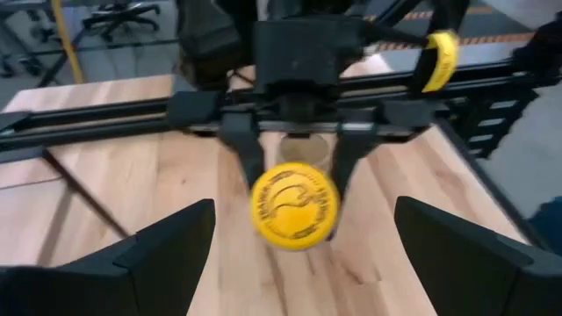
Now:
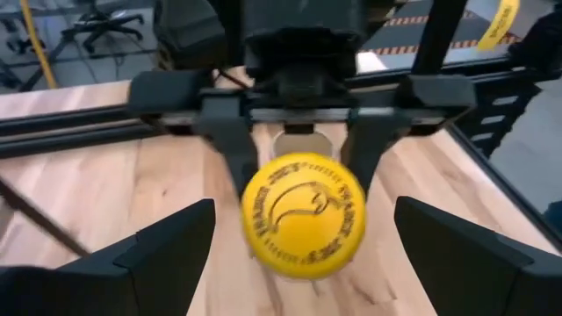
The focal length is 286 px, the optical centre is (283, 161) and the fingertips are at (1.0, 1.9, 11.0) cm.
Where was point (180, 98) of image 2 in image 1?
[206, 115]
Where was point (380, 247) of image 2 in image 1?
[370, 237]
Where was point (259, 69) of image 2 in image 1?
[266, 95]
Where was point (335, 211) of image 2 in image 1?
[315, 203]
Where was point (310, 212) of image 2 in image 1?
[296, 205]
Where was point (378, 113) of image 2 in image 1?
[360, 127]
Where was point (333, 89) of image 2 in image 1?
[324, 109]
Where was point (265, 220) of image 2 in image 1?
[266, 209]
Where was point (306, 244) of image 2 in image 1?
[292, 226]
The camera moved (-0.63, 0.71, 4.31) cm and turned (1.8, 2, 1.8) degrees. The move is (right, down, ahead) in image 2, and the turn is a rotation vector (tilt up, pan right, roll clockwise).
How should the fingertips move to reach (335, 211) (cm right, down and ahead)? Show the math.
Match in image 1: (315, 203)
Lens distortion: small
Without the rotation = (315, 203) rotated by (-1.8, -2, -1.8) degrees = (307, 211)
Disparity in x = 307 - 335 = -28 px
Pixels from centre = 307 - 283 = 24 px
Depth = (focal length × move right - pixels from centre × move ahead) / disparity = (286 × (-0.63) - 24 × 4.31) / (-28) = (-180.18 - 103.44) / (-28) = -283.62 / (-28) = 10.1 cm
Right of the camera = (x - centre x) × depth / focal length = (335 - 283) × 10.1 / 286 = 1.8 cm
Down from the camera = (y - centre y) × depth / focal length = (211 - 161) × 10.1 / 286 = 1.8 cm
Offset = (right, down, depth) - fingertips = (1.8, 1.8, 10.1) - (1.0, 1.9, 11.0) = (0.8, -0.1, -0.9) cm
Is that point where the fingertips would close? yes
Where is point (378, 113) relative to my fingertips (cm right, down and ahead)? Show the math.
Match in image 1: (360, 127)
Lens distortion: small
Without the rotation = (360, 127) rotated by (-1.8, -2, -1.8) degrees = (348, 134)
Disparity in x = 348 - 378 = -30 px
Pixels from centre = 348 - 283 = 65 px
Depth = (focal length × move right - pixels from centre × move ahead) / disparity = (286 × (-0.63) - 65 × 4.31) / (-30) = (-180.18 - 280.15) / (-30) = -460.33 / (-30) = 15.3 cm
Right of the camera = (x - centre x) × depth / focal length = (378 - 283) × 15.3 / 286 = 5.1 cm
Down from the camera = (y - centre y) × depth / focal length = (113 - 161) × 15.3 / 286 = -2.6 cm
Offset = (right, down, depth) - fingertips = (5.1, -2.6, 15.3) - (1.0, 1.9, 11.0) = (4.1, -4.5, 4.3) cm
Is that point where the fingertips would close? no
